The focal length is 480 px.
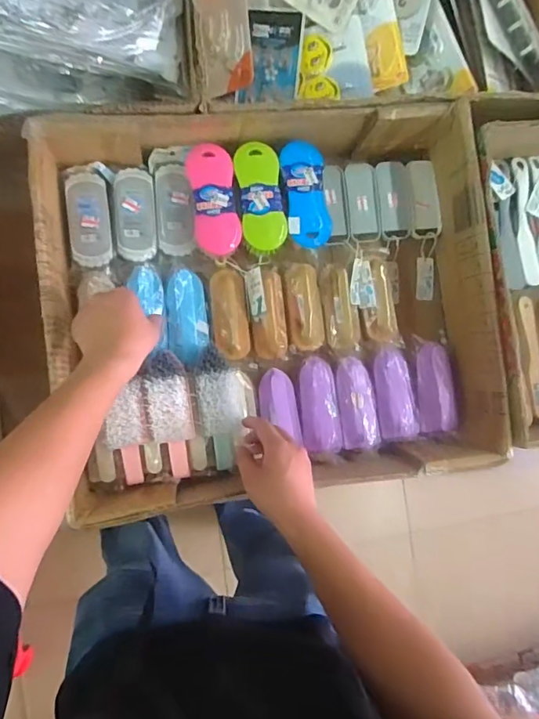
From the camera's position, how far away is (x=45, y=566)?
116.7 centimetres

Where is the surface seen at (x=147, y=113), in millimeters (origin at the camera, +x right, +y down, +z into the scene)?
(-151, -305, 599)

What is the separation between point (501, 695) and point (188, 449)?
118.1 centimetres

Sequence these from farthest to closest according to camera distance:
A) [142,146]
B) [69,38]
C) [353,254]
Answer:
[353,254]
[142,146]
[69,38]

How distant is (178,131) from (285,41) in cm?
22.2

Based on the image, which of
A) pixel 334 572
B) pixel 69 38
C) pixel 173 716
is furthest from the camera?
pixel 69 38

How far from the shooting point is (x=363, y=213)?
0.742 m

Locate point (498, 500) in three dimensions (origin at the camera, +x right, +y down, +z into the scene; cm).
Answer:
(75.8, 46.8, 159.6)

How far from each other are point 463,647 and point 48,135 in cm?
174.9

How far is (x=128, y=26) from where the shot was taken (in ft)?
1.889

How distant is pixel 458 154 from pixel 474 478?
1206mm

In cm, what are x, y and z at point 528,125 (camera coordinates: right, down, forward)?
(35.3, -31.9, 65.8)

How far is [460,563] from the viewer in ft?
5.147

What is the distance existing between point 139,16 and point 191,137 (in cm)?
14.2

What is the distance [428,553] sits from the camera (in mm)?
1546

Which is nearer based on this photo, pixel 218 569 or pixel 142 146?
pixel 142 146

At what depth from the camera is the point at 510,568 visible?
5.173ft

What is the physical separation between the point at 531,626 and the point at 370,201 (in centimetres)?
153.4

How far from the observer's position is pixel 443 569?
1.550m

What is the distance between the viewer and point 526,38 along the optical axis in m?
0.712

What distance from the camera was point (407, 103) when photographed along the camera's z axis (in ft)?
2.157

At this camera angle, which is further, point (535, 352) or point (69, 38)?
point (535, 352)

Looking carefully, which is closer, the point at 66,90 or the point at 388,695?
the point at 388,695
